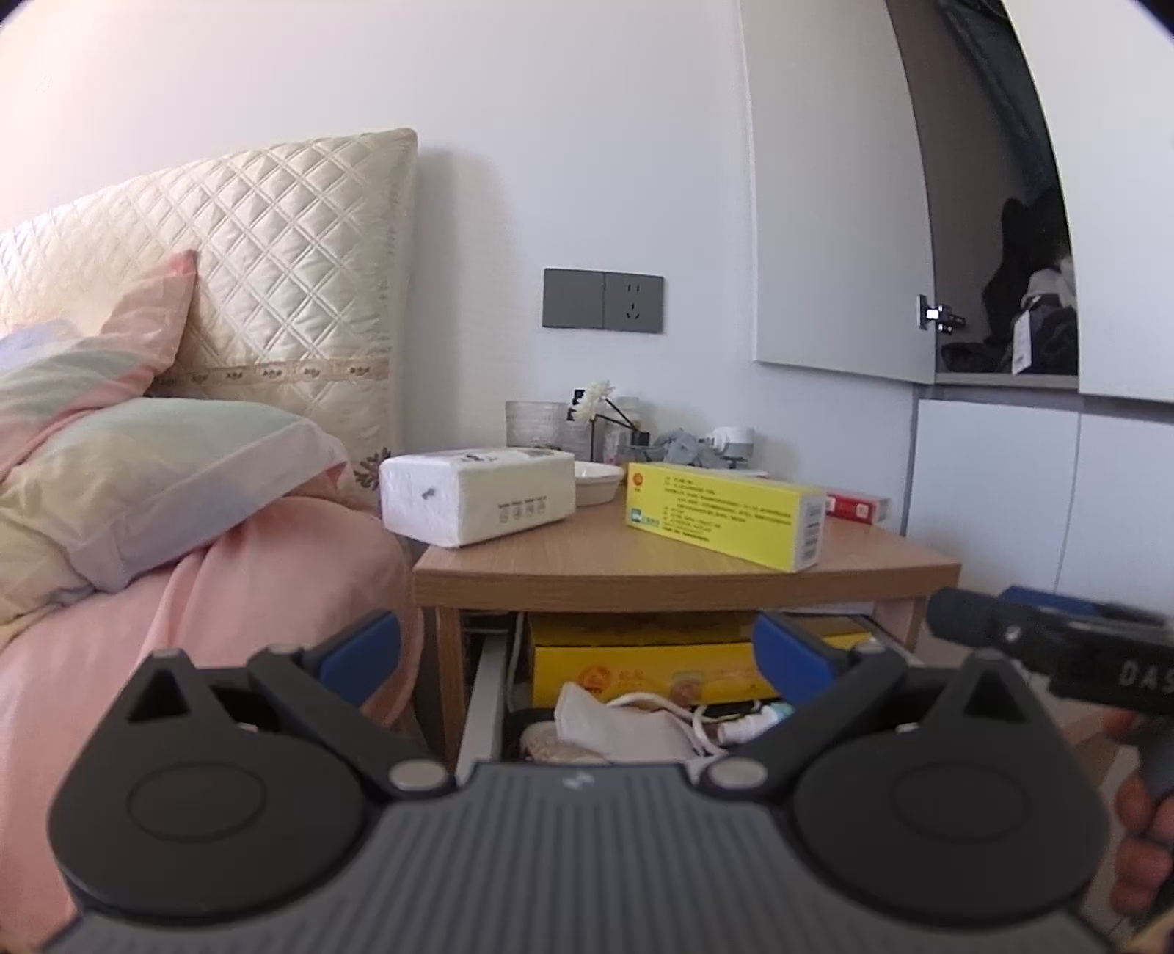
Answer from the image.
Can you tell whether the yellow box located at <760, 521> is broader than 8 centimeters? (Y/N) N
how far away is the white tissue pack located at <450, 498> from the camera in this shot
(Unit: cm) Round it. 35
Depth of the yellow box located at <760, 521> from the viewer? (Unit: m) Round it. 0.34
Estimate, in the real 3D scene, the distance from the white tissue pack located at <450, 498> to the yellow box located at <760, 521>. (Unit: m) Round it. 0.20
